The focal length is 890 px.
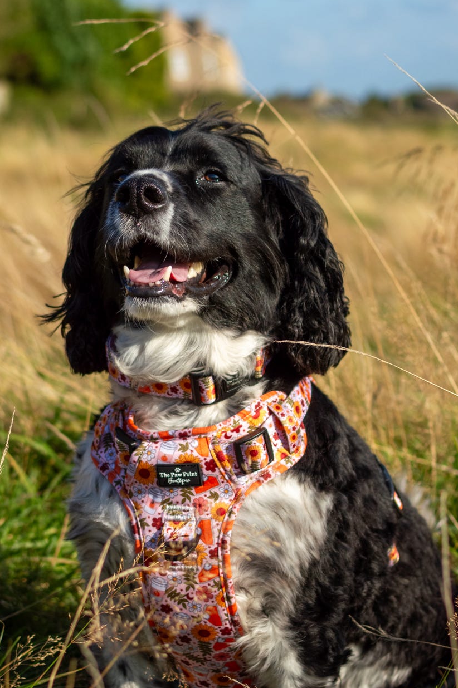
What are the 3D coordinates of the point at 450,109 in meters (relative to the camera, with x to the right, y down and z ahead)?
(0.74, -0.78, 3.02)

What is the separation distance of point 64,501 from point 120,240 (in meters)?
1.41

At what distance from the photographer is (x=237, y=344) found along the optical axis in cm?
254

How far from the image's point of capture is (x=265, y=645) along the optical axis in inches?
96.0

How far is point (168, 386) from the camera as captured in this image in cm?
254

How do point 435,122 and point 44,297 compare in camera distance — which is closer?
point 44,297

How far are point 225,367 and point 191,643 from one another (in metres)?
0.77

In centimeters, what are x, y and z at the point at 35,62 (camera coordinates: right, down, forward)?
(-638, -932, 2908)

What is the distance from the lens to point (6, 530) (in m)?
3.46

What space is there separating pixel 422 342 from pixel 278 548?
143 centimetres

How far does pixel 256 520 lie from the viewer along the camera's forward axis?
7.83 ft

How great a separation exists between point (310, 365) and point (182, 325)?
39 cm

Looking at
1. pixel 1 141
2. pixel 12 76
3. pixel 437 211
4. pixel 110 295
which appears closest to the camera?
pixel 110 295

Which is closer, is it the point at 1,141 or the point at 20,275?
the point at 20,275

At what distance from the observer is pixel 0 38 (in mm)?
26030

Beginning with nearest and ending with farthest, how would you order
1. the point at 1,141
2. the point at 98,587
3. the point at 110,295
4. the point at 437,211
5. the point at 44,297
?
the point at 98,587
the point at 110,295
the point at 437,211
the point at 44,297
the point at 1,141

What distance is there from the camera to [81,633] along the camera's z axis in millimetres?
2344

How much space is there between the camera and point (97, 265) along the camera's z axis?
2794 millimetres

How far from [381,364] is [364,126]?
29.9m

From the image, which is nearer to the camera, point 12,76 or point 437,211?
point 437,211

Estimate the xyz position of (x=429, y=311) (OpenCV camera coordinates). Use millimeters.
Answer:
(854, -139, 3856)

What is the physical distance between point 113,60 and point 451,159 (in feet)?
85.8

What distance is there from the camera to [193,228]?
248 cm
